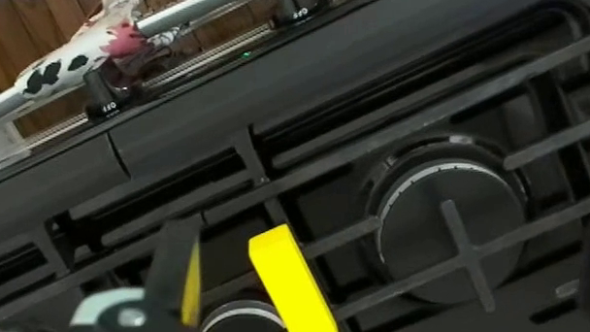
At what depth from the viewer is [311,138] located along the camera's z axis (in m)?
0.49

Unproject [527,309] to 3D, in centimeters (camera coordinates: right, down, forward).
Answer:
(16.2, 10.0, 50.8)

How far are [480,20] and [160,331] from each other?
39.5cm

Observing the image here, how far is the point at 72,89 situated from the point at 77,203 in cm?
18.1

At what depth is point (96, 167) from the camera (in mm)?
449

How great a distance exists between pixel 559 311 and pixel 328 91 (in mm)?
227

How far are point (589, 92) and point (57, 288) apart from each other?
39.1 cm

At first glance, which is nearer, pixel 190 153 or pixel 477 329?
pixel 190 153

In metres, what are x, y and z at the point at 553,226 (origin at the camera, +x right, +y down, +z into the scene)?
(0.177, 0.042, 0.501)

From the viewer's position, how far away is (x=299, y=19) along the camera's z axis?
511mm

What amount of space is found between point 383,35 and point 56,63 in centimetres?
30.0

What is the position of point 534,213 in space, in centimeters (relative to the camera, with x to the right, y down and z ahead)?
(17.5, 3.5, 53.5)

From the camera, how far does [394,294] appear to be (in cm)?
49.5

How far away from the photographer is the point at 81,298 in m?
0.49

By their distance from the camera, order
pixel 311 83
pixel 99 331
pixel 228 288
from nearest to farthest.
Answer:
1. pixel 99 331
2. pixel 311 83
3. pixel 228 288

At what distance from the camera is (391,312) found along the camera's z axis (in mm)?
511

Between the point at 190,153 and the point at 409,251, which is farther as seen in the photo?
the point at 409,251

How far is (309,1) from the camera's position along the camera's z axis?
0.51 metres

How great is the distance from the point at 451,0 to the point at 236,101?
0.477 ft

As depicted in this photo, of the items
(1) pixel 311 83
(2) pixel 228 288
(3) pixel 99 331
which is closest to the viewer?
(3) pixel 99 331

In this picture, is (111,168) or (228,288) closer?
(111,168)

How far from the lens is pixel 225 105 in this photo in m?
0.45

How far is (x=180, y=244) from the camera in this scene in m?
0.14
